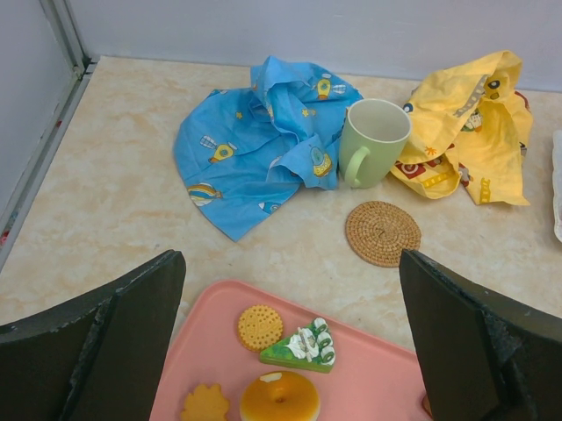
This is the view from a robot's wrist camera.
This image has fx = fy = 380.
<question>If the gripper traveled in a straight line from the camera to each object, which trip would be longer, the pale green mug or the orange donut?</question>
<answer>the pale green mug</answer>
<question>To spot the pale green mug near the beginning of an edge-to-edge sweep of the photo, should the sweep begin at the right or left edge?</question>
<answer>right</answer>
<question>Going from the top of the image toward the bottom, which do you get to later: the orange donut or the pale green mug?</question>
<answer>the orange donut</answer>
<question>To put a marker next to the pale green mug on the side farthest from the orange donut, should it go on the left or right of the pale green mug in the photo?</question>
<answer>right</answer>
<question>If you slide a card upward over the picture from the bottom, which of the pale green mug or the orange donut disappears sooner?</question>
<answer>the orange donut</answer>
